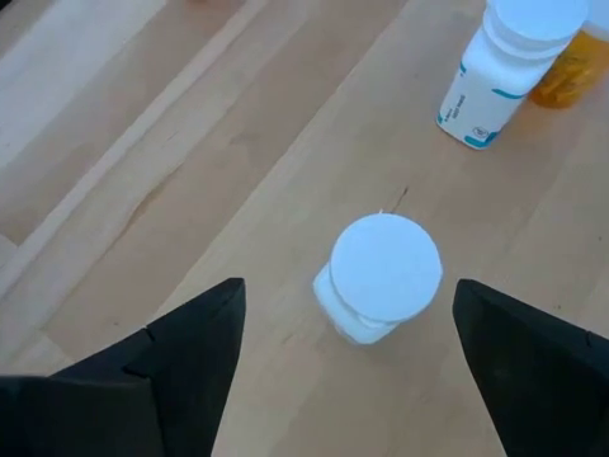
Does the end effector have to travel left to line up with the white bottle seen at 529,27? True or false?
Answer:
false
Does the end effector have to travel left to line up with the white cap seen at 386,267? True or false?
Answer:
false
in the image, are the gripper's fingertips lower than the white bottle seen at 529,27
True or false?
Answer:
True.
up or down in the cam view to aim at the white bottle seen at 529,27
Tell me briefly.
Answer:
Head up to aim at the white bottle seen at 529,27.
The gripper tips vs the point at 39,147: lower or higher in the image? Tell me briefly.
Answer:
The gripper tips are lower in the image.
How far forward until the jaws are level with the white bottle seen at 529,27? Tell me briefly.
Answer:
Looks like 0.096 m.
